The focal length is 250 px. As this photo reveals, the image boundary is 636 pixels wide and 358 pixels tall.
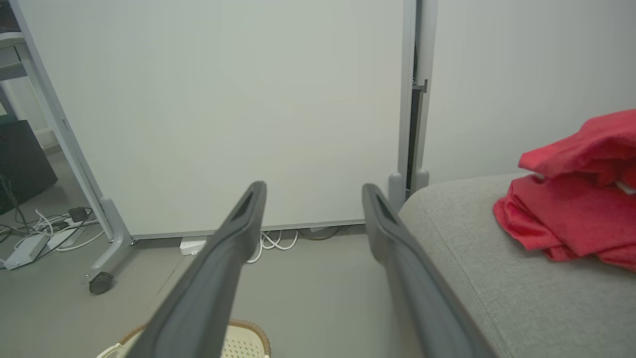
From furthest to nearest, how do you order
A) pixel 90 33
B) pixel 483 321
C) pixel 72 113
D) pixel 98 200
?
pixel 98 200 → pixel 72 113 → pixel 90 33 → pixel 483 321

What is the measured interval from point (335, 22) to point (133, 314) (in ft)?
3.061

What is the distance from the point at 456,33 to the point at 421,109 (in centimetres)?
19.2

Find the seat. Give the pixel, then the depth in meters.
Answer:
(496, 278), 0.253 meters

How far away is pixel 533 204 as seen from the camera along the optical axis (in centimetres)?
27.1

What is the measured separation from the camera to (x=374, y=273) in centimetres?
70.8

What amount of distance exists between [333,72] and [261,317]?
65.0 centimetres

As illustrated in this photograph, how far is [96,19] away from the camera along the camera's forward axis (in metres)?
0.567

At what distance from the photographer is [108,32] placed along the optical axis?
0.579m

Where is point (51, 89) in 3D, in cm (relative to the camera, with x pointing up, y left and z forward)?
(24.6, 74.3, 63.9)

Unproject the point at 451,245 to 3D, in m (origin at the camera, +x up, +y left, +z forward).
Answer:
(-0.090, -0.179, 0.319)

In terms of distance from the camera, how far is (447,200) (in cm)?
39.6

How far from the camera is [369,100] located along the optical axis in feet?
2.113

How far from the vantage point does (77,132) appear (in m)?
0.693

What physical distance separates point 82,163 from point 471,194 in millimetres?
1055

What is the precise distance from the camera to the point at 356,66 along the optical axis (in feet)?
1.997

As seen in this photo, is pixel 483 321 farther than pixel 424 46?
No

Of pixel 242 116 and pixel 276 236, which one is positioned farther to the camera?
pixel 276 236
